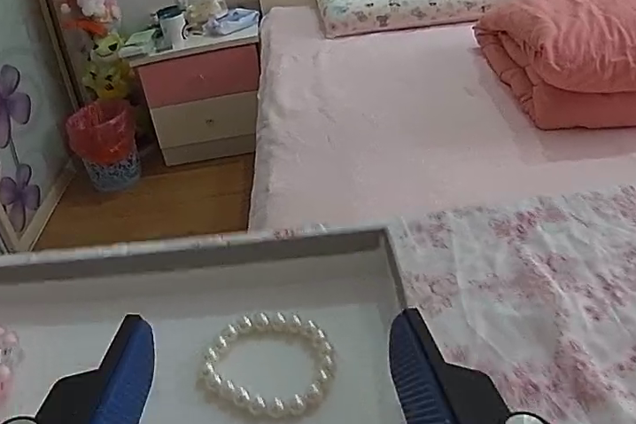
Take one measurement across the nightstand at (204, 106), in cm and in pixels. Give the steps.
Actual size ≈ 46.5 cm
Edge pixels: (192, 35), (214, 158)
Size in pixels = √((214 − 192)² + (158 − 35)²) = 125 px
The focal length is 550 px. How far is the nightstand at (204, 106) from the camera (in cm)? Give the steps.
Depth = focal length × actual size / size in pixels = 550 × 46.5 / 125 = 204.6 cm
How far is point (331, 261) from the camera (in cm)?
31.4
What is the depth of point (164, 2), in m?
2.116
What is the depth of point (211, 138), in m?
2.024
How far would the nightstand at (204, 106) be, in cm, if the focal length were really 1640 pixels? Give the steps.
Depth = focal length × actual size / size in pixels = 1640 × 46.5 / 125 = 610.1 cm
